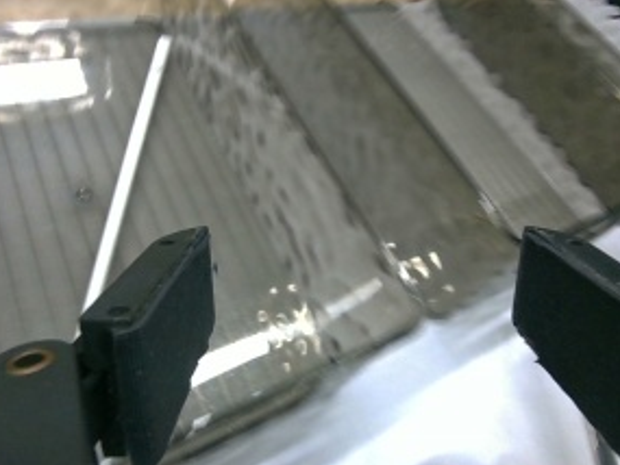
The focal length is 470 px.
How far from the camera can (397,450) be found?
198 mm

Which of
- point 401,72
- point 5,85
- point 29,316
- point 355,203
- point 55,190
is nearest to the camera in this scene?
point 355,203

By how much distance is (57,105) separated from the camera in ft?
0.813

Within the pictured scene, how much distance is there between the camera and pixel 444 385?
0.723 feet

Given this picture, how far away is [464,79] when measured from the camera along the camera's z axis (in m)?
0.356

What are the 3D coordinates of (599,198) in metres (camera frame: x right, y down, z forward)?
(0.184, -0.021, 0.291)

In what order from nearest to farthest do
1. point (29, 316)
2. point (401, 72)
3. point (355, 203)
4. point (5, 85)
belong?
point (355, 203) < point (29, 316) < point (5, 85) < point (401, 72)

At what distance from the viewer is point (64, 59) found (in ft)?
0.874

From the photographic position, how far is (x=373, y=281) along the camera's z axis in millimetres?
167

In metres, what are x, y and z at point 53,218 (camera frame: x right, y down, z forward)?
(-0.114, -0.006, 0.213)

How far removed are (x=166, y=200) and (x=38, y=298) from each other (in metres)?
0.070

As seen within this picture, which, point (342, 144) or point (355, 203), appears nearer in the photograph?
point (355, 203)

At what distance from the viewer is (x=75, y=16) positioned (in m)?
0.284

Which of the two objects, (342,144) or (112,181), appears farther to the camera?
(342,144)

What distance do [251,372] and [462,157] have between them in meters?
0.200

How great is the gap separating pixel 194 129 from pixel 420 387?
17.8cm

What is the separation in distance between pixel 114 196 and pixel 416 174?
14.2cm

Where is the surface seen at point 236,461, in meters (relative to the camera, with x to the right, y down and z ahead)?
(-0.028, 0.087, 0.181)

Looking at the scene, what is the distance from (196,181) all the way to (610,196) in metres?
0.248

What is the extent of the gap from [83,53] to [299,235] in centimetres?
17.6

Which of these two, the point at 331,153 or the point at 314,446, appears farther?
the point at 331,153

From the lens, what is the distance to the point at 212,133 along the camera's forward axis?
26.4 centimetres

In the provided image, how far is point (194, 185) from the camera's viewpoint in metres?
0.243
